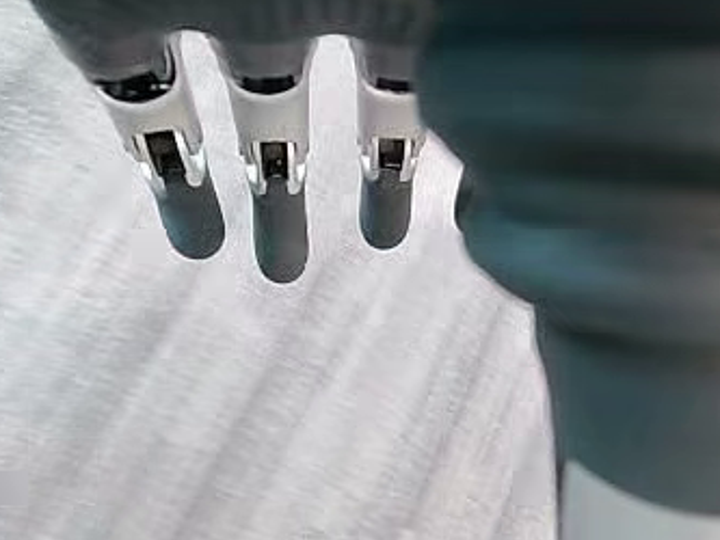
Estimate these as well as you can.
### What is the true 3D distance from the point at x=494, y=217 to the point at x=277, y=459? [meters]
0.52 m.

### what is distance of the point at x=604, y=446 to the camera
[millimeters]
69 mm.

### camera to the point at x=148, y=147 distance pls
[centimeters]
15 cm.

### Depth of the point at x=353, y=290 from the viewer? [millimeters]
615 mm.

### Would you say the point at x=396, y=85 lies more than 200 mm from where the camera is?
No.

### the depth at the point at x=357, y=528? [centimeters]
56 cm.

